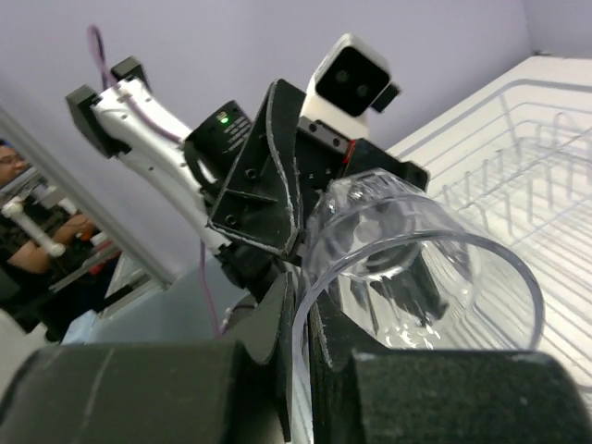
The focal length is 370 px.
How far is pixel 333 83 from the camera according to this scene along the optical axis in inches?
9.72

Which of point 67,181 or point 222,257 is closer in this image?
point 222,257

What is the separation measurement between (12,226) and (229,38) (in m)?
1.183

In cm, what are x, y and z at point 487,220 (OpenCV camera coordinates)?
(27.0, -1.1, 52.9)

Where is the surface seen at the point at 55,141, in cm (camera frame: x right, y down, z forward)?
(-48.1, -16.7, 69.9)

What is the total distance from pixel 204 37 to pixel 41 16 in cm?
26.6

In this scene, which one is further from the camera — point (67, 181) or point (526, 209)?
point (67, 181)

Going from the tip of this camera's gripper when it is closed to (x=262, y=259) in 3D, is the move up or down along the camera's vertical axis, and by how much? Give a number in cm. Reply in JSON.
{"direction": "down", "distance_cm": 3.1}

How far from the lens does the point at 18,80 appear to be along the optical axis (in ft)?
2.090

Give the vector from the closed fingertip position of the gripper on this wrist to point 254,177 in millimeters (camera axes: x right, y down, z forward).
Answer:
(-26, -47, 57)

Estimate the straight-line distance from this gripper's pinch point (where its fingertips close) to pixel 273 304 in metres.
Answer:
0.043

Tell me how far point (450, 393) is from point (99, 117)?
471mm

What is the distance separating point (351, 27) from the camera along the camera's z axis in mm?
745

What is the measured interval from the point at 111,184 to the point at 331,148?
0.648m

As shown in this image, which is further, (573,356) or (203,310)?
(203,310)

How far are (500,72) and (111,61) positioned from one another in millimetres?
863

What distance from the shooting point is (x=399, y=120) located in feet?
2.839

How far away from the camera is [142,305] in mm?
861

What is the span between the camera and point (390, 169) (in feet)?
0.847

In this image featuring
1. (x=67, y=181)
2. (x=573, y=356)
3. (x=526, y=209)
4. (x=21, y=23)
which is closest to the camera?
(x=573, y=356)

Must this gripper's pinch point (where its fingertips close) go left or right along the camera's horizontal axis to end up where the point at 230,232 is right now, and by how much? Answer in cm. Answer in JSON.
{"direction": "left", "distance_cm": 3.8}

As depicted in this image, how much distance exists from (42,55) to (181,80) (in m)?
0.233

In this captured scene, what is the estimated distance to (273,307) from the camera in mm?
105

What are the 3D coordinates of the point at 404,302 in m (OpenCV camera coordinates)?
(0.049, 0.036, 0.175)

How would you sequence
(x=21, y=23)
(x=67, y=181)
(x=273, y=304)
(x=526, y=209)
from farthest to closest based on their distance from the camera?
(x=67, y=181), (x=21, y=23), (x=526, y=209), (x=273, y=304)

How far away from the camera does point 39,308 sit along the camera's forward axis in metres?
1.450

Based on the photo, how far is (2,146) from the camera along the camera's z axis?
1.351 metres
